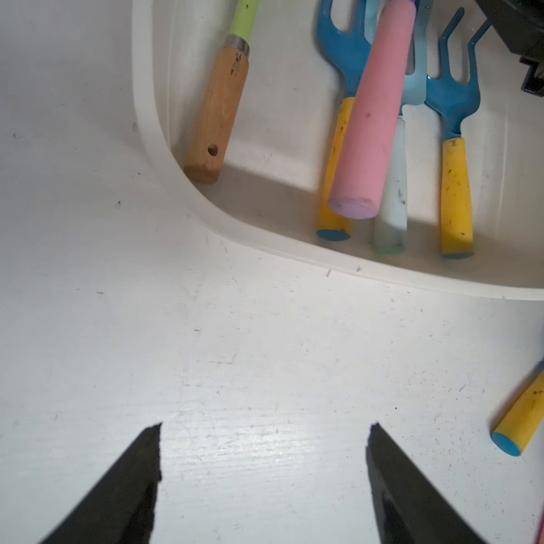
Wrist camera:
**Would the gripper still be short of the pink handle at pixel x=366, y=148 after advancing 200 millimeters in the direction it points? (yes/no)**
No.

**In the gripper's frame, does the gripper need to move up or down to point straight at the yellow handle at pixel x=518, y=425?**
down

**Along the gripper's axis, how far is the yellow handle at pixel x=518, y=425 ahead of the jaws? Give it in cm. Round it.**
14

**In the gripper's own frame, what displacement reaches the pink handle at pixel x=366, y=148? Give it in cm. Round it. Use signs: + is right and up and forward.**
(5, 7, 10)

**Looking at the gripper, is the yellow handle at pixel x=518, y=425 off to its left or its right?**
right

